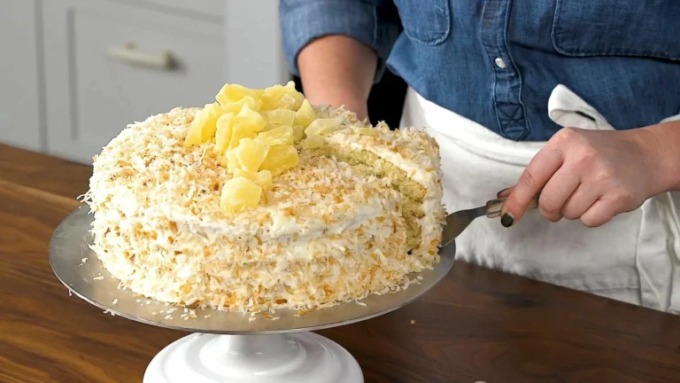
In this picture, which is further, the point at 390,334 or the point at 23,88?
the point at 23,88

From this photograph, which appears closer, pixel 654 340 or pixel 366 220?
pixel 366 220

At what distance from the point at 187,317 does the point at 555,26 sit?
2.31ft

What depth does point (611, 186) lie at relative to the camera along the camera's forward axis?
1.08m

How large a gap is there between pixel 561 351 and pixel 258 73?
161 centimetres

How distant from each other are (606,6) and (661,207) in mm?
308

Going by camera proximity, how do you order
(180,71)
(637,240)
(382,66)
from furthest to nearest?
(180,71) > (382,66) > (637,240)

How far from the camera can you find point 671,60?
1.30m

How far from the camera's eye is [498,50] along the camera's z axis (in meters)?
1.32

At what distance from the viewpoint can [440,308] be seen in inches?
48.3

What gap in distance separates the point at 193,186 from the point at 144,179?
0.07m

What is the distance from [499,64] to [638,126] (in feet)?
0.74

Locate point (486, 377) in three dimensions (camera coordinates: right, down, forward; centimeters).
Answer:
(17, 22, 107)

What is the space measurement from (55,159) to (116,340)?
65cm

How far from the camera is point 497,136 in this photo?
1.38 metres

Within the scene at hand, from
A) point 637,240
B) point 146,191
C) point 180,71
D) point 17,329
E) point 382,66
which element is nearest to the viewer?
point 146,191

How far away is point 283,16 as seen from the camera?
1618mm

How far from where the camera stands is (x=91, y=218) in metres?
1.12

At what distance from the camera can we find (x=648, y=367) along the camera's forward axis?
1092 mm

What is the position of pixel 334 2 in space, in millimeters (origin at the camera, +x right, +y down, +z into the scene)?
(-10, -327, 1543)

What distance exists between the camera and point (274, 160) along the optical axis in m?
0.96

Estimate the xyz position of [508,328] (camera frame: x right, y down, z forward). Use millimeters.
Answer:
(222, 180, 1176)

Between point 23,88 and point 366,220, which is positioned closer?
point 366,220
